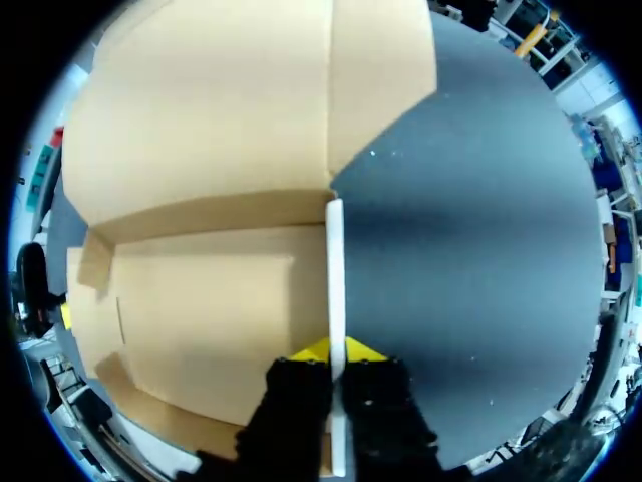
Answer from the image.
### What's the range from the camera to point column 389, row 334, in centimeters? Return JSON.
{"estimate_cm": 11.2}

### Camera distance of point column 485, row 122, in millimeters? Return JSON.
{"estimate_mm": 123}

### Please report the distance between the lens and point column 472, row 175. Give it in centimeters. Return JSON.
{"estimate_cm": 11.9}

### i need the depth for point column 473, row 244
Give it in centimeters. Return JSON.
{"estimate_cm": 11.7}

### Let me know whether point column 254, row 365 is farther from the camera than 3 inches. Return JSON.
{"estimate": true}

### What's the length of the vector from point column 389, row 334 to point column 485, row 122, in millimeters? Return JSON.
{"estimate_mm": 197}

